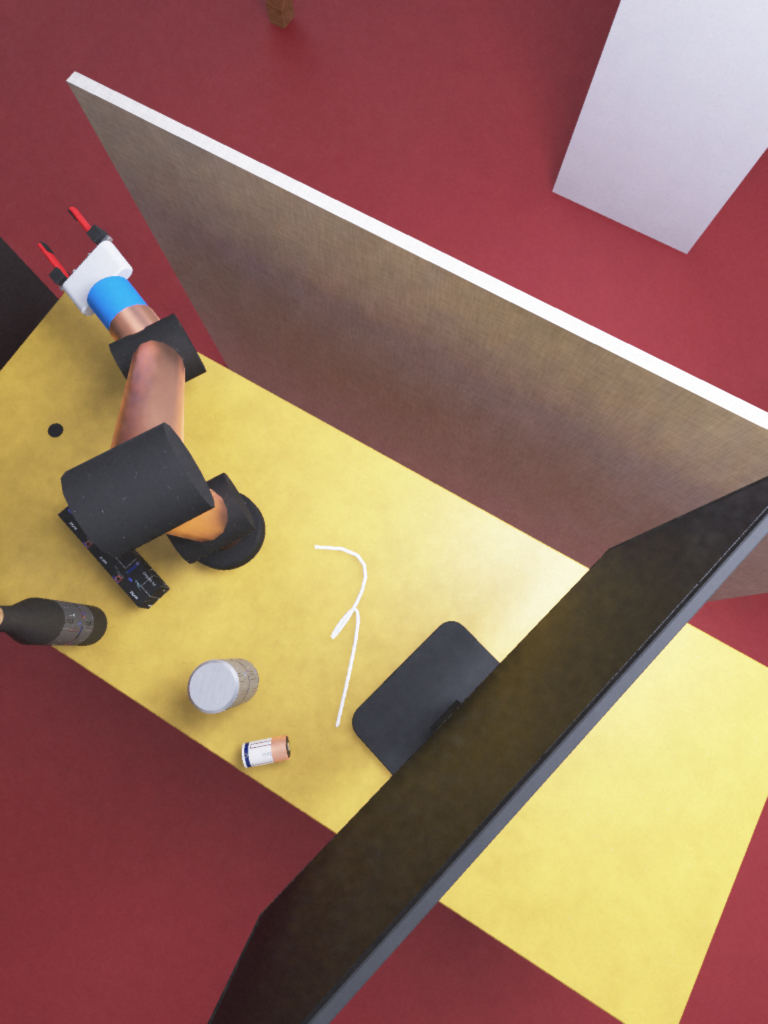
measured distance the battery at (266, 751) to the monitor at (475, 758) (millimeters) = 424
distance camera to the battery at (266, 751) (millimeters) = 774
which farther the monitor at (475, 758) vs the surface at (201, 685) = surface at (201, 685)
